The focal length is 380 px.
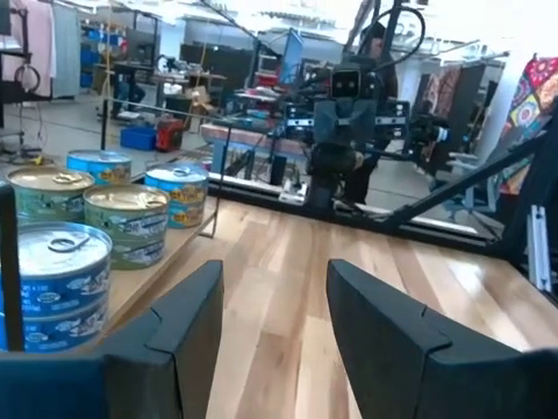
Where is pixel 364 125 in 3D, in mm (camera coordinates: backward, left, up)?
(-551, -120, 120)

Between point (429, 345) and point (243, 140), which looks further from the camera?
point (243, 140)

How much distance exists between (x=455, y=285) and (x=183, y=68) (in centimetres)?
415.4

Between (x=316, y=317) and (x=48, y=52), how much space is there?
4.671m

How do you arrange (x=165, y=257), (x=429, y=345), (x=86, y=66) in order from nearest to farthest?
(x=429, y=345) → (x=165, y=257) → (x=86, y=66)

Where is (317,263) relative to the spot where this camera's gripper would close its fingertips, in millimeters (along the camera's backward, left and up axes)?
(-462, -57, -61)

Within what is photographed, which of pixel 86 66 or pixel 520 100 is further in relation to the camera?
pixel 86 66

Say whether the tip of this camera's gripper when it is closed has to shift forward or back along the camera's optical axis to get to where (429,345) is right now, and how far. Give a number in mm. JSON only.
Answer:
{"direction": "back", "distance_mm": 48}

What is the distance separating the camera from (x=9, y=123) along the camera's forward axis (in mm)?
3994

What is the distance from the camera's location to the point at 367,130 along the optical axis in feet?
1.823

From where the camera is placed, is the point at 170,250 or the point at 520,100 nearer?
the point at 170,250

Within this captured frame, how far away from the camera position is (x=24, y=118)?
14.005 feet

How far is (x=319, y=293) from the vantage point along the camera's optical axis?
487 millimetres

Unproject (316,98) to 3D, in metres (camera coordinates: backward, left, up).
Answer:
(-0.597, -0.057, 0.173)

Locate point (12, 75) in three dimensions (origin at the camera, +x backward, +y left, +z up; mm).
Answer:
(-3648, 2762, 1393)

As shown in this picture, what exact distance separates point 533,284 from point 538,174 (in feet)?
0.659

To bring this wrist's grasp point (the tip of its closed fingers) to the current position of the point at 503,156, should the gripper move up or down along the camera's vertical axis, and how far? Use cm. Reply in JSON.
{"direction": "up", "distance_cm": 11.7}

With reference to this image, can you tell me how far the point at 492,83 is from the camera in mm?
3855

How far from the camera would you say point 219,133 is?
178.6 cm

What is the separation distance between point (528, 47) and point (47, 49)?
4818 mm

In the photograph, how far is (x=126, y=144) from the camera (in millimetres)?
4668

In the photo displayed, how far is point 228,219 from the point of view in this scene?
2.221 ft

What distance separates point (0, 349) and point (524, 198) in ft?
2.695

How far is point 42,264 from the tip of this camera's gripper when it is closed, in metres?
0.198

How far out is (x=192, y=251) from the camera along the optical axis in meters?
0.531

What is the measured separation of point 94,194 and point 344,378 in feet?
0.989

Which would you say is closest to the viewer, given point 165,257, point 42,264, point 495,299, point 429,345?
point 429,345
